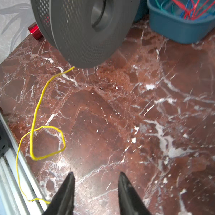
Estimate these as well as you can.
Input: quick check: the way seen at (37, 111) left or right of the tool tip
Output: Left, that's it.
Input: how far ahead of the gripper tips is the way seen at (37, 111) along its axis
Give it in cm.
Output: 26.0 centimeters or so.
